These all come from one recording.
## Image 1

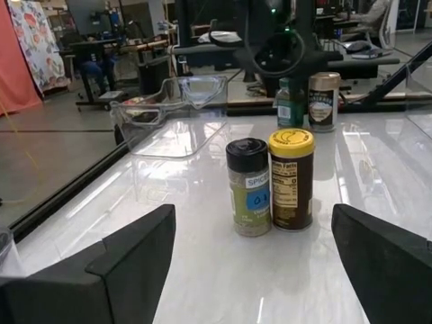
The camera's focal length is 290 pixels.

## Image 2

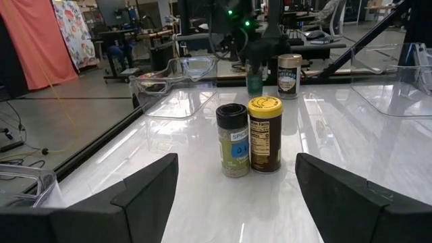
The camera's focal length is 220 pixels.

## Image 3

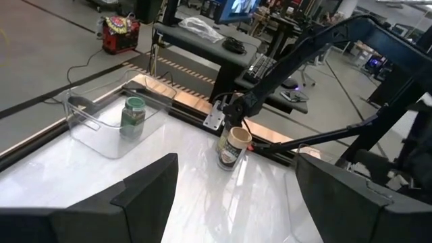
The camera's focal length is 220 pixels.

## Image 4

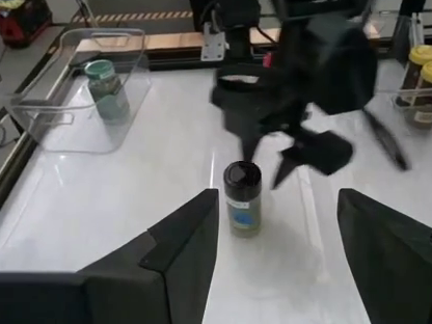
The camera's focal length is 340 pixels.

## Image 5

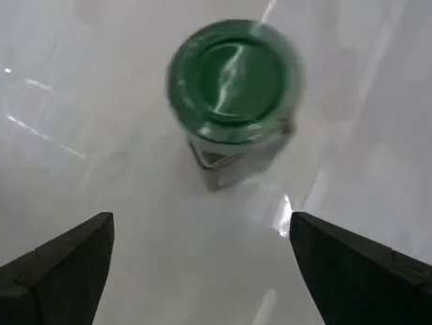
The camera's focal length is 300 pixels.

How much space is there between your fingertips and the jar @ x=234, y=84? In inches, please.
1.9 inches
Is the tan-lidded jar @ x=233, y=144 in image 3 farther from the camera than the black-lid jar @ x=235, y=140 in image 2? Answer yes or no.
yes
